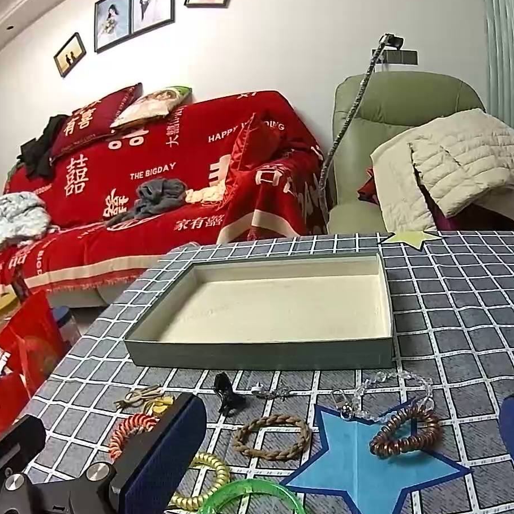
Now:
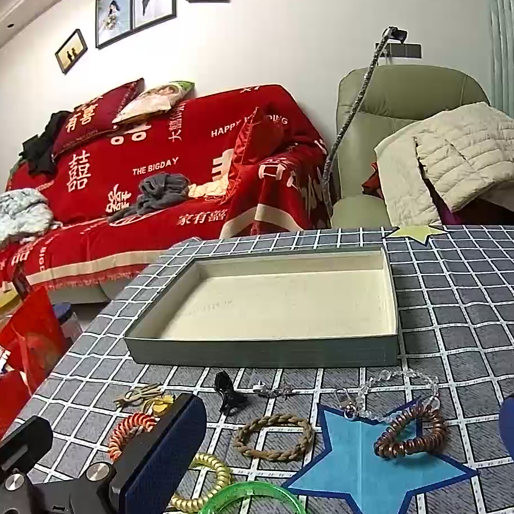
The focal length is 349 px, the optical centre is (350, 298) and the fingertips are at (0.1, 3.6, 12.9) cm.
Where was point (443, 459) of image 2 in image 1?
[437, 458]
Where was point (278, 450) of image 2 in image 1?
[276, 450]
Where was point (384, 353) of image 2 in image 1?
[379, 355]
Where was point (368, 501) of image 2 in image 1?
[364, 498]
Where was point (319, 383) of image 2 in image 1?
[316, 385]
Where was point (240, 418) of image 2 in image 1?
[239, 419]
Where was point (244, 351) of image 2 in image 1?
[243, 353]
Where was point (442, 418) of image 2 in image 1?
[437, 418]
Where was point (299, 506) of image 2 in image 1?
[297, 503]
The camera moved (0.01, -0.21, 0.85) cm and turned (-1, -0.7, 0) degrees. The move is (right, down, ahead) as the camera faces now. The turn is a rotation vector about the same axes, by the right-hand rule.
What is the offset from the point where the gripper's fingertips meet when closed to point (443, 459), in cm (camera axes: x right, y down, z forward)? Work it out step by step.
Match in image 1: (437, 458)
Lens distortion: too large to triangulate
Estimated depth ≈ 22.4 cm
Right of the camera ≈ 6.6 cm
Down from the camera ≈ 11.5 cm
From the fingertips = (right, down, depth) - fingertips = (6.6, 11.5, 22.4) - (0.1, 3.6, 12.9) = (6.5, 7.9, 9.5) cm
If I closed now, would that point be between the fingertips? no
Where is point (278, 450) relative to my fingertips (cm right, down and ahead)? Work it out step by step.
Match in image 1: (276, 450)
Lens distortion: too large to triangulate
Estimated depth ≈ 24.0 cm
Right of the camera ≈ -5.4 cm
Down from the camera ≈ 11.4 cm
From the fingertips = (right, down, depth) - fingertips = (-5.4, 11.4, 24.0) - (0.1, 3.6, 12.9) = (-5.5, 7.8, 11.1) cm
If I closed now, would that point be between the fingertips? no
